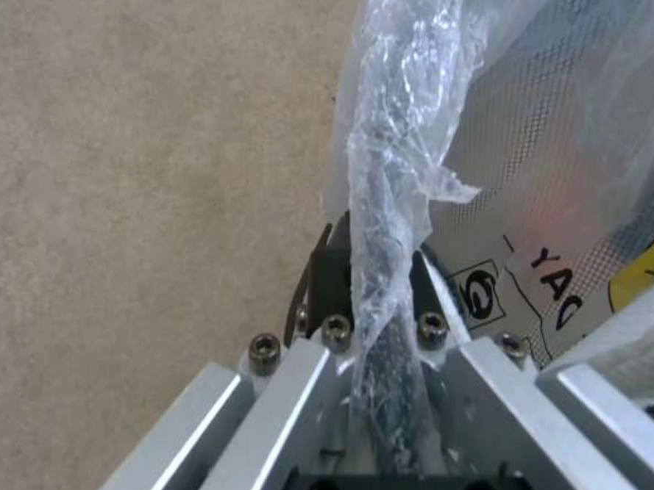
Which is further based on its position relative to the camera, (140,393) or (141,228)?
(141,228)

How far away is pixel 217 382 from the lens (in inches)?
3.20

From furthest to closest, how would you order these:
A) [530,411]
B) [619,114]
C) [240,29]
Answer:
[240,29] → [619,114] → [530,411]

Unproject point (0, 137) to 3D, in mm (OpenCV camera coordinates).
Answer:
(-367, -91, 401)

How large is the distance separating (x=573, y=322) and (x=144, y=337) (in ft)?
1.212

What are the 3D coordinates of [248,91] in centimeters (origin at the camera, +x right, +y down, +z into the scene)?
(-10.9, -16.0, 50.1)

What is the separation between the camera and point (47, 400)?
32.6cm

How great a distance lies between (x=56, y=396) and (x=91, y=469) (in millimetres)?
61

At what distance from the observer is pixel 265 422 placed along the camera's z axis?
0.071m

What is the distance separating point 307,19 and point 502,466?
589 mm

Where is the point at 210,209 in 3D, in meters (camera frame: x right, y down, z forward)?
(-0.139, -0.032, 0.428)

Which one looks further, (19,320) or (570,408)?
(19,320)

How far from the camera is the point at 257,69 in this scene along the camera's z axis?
0.518 m

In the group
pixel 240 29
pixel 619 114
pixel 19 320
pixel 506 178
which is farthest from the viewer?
pixel 240 29

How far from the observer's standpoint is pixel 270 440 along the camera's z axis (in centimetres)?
6.8

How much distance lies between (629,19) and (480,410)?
0.597ft

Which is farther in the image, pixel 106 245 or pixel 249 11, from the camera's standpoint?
pixel 249 11

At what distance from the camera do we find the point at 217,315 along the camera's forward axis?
0.388 m

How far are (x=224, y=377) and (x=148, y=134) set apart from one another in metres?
0.428

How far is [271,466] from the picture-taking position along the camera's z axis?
0.064m

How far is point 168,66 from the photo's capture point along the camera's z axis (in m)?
0.488

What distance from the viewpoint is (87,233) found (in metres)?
0.384

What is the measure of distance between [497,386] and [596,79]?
7.03 inches
